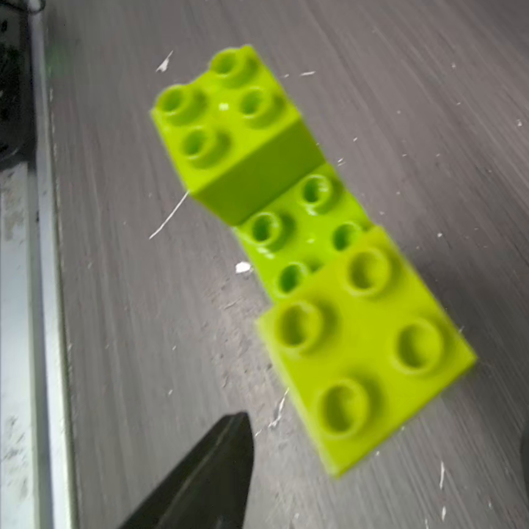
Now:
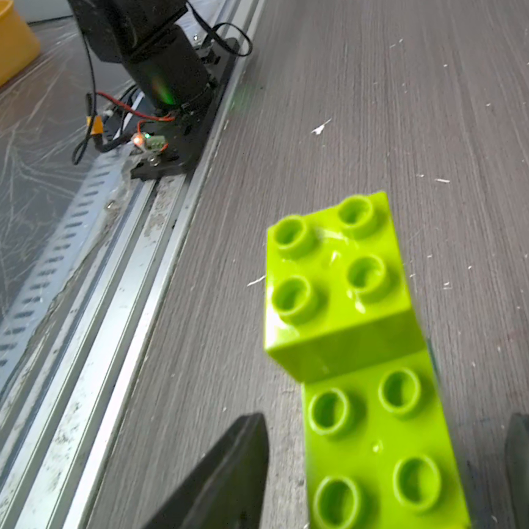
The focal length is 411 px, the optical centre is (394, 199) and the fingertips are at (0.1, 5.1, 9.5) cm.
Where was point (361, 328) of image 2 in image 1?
[265, 149]
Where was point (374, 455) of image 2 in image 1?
[311, 244]
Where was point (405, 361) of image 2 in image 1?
[312, 172]
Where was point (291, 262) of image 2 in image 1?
[185, 125]
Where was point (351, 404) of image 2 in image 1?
[280, 219]
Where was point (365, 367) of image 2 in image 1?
[282, 193]
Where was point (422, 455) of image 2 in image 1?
[344, 222]
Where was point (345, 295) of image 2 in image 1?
[244, 130]
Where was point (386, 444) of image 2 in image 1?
[317, 234]
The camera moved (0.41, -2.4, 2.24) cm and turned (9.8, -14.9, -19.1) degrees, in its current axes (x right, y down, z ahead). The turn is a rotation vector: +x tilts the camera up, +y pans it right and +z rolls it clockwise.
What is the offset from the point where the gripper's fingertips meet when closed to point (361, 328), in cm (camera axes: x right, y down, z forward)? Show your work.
Same point in image 1: (265, 149)
Lens distortion: small, but non-square pixels can throw off triangulation
Depth by eye ≈ 8.5 cm
Right of the camera ≈ -0.7 cm
Down from the camera ≈ 2.5 cm
From the fingertips = (right, down, depth) - fingertips = (-0.7, 2.5, 8.5) - (0.1, 5.1, 9.5) = (-0.8, -2.6, -1.0) cm
If I closed now, would that point be between the fingertips? no
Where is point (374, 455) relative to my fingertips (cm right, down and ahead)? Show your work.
Same point in image 1: (311, 244)
Lens distortion: small, but non-square pixels can throw off triangulation
Depth by eye ≈ 8.4 cm
Right of the camera ≈ -0.4 cm
Down from the camera ≈ 4.9 cm
From the fingertips = (right, down, depth) - fingertips = (-0.4, 4.9, 8.4) - (0.1, 5.1, 9.5) = (-0.5, -0.2, -1.1) cm
If I closed now, would that point be between the fingertips? yes
